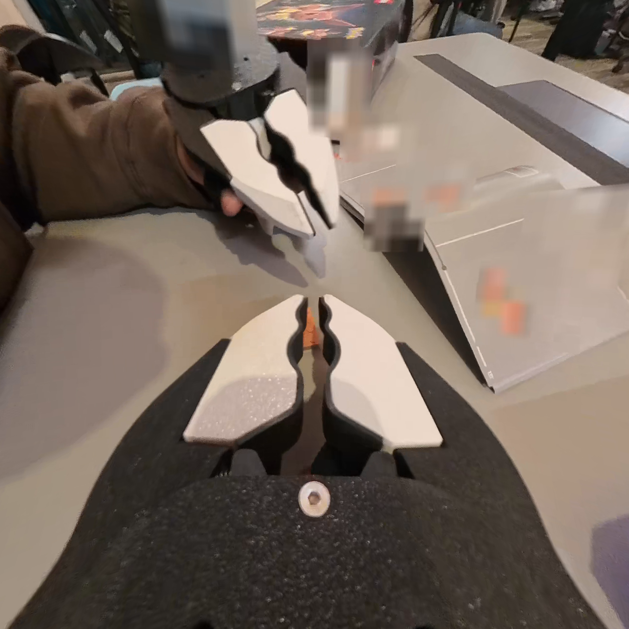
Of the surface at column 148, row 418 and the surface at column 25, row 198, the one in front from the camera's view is the surface at column 148, row 418.
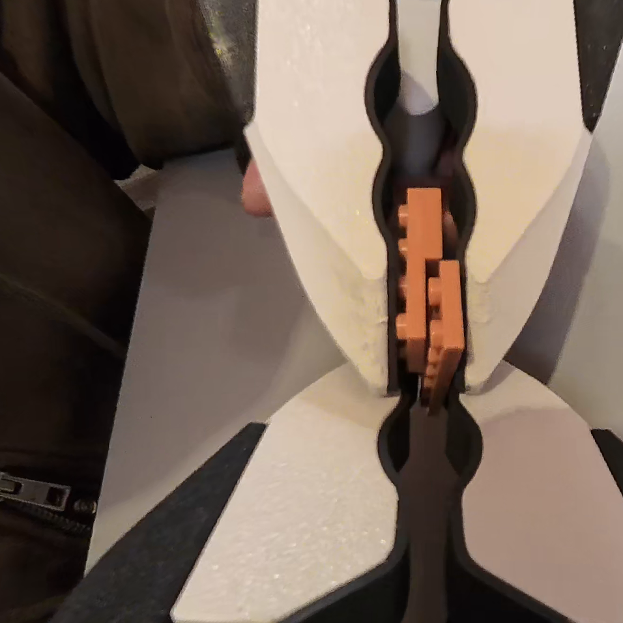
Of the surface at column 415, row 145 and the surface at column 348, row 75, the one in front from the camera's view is the surface at column 348, row 75.
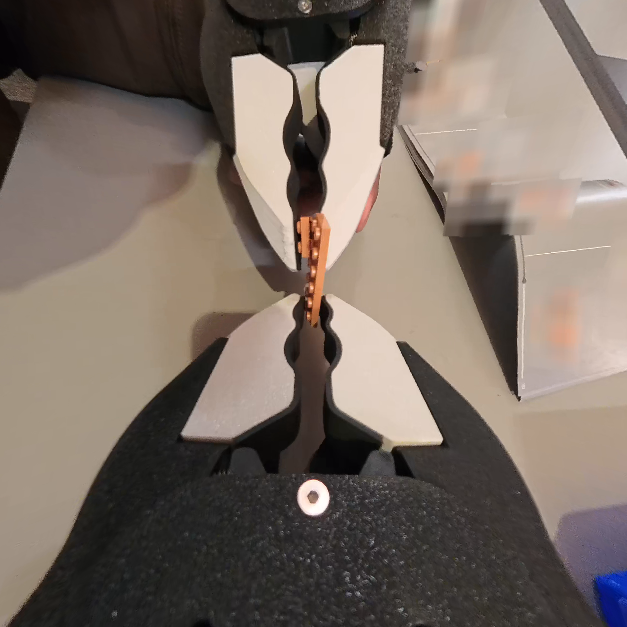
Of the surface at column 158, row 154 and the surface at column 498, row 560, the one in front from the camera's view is the surface at column 498, row 560.
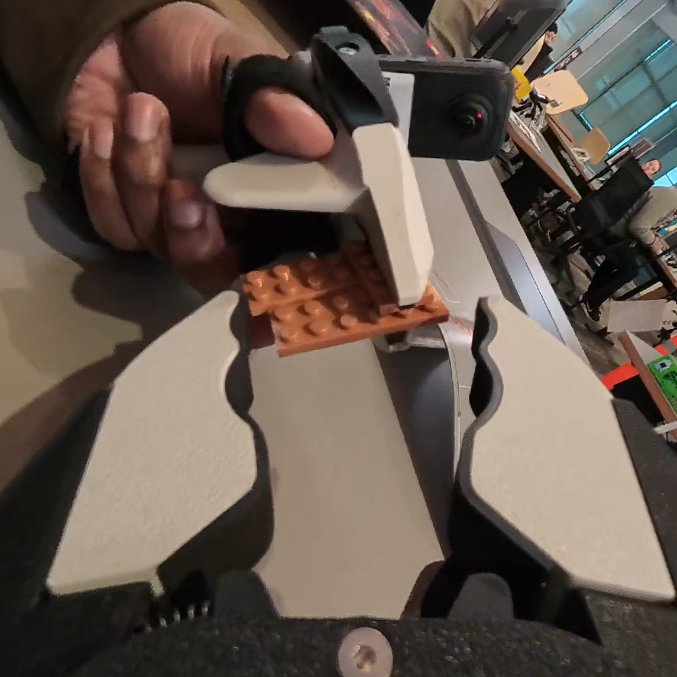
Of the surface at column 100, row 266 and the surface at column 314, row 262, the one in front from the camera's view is the surface at column 314, row 262.
